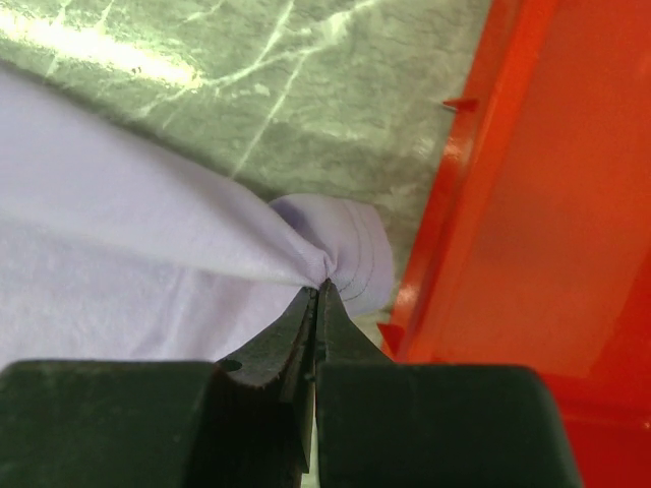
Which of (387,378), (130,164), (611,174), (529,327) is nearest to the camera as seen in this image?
(387,378)

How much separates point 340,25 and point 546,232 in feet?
0.632

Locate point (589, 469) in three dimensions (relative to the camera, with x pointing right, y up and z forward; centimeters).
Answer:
(18.0, -16.0, 27.9)

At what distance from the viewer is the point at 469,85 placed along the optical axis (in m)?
0.237

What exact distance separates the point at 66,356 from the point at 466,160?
265 mm

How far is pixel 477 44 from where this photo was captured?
238 millimetres

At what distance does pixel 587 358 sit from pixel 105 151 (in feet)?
1.201

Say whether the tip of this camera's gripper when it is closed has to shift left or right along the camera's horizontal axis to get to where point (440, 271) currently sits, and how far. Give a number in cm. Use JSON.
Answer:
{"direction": "right", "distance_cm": 5.6}

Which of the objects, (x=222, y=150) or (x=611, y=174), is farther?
(x=611, y=174)

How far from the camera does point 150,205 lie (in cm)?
20.8

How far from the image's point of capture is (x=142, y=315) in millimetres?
252

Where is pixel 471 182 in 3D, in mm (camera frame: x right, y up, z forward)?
(61, 27, 178)

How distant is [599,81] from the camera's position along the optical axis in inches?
9.97

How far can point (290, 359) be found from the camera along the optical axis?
8.0 cm

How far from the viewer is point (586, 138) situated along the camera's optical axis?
262 millimetres

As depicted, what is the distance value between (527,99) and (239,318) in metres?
0.232

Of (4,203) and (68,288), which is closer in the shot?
(4,203)

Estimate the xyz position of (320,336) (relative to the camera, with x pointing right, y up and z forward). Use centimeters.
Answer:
(-0.3, -2.2, 9.4)

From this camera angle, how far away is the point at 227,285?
0.254 m

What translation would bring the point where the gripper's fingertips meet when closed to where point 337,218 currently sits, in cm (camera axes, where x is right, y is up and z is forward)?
(0.7, 3.1, 6.2)

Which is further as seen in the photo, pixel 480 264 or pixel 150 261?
pixel 480 264

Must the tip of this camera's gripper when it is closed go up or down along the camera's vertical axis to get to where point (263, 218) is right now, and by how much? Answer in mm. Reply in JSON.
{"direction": "up", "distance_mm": 31}

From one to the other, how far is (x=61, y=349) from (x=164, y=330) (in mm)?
64

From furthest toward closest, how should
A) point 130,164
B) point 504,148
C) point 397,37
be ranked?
point 397,37 > point 130,164 > point 504,148

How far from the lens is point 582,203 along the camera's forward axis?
0.903 ft

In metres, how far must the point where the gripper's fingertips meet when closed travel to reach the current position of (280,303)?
0.117

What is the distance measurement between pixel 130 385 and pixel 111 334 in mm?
257
